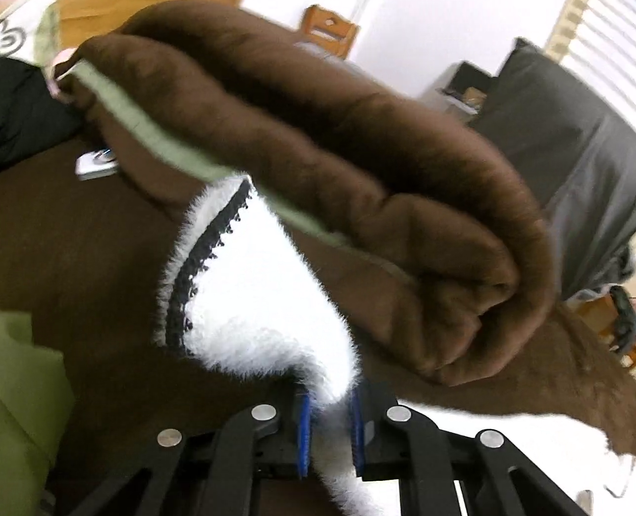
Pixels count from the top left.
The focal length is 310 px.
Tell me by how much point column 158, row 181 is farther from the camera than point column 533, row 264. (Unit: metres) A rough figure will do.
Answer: 0.12
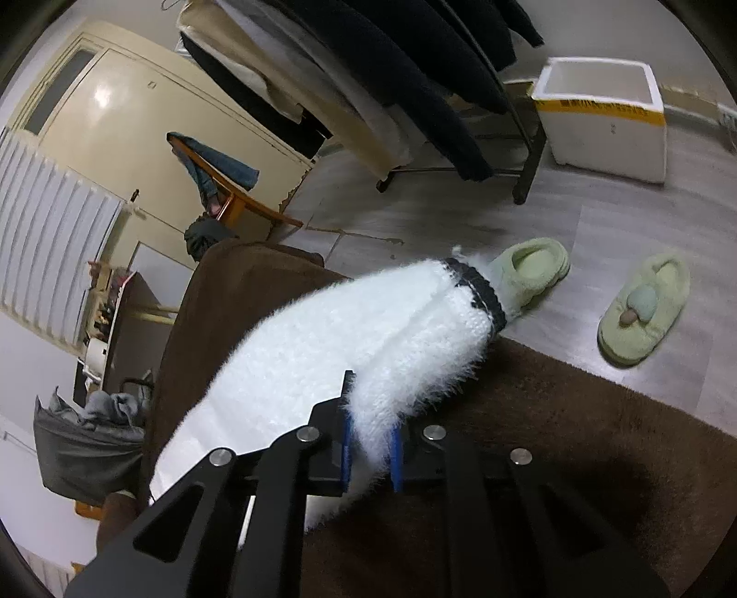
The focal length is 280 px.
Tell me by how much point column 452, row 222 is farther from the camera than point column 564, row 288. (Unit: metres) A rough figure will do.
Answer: 0.26
